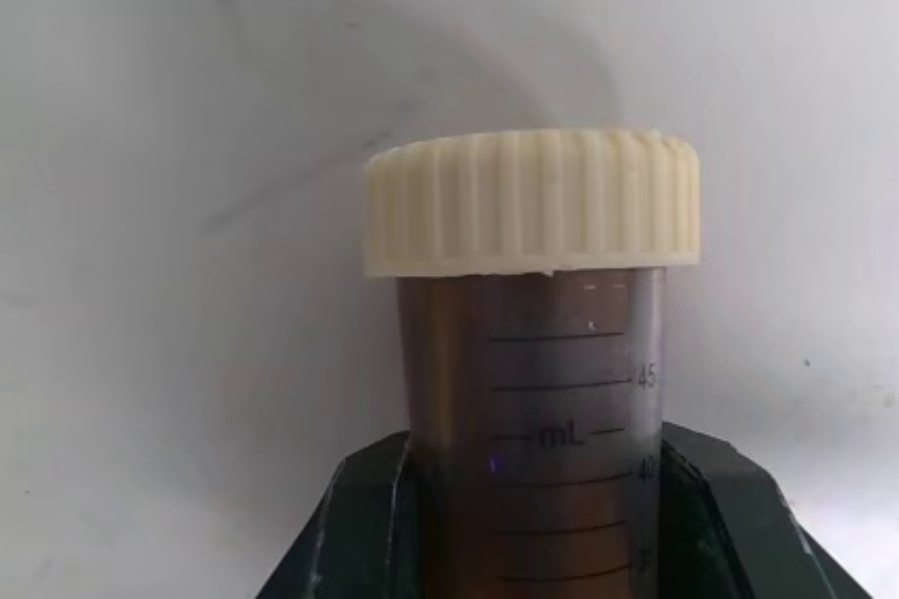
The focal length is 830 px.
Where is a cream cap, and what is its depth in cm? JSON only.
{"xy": [533, 202], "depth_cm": 7.2}
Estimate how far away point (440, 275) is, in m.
0.07
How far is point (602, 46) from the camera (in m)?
0.09
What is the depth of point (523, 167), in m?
0.07
